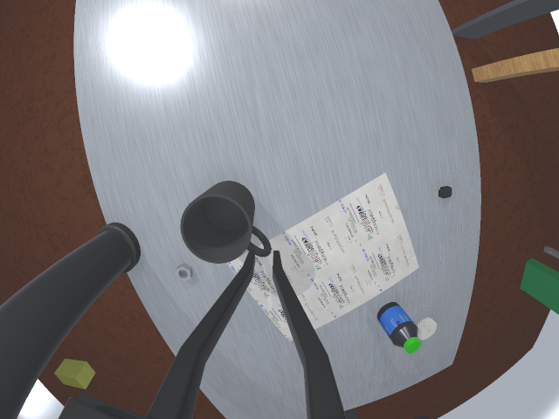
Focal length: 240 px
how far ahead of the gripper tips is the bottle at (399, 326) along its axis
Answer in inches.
4.8 in.

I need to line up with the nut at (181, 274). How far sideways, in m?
0.156 m left.

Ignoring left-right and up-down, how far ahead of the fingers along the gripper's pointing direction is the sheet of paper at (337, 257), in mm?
198 mm.

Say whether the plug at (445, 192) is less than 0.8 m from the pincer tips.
Yes.

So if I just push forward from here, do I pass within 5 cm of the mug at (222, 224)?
No.

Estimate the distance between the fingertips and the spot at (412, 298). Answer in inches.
16.8 in.

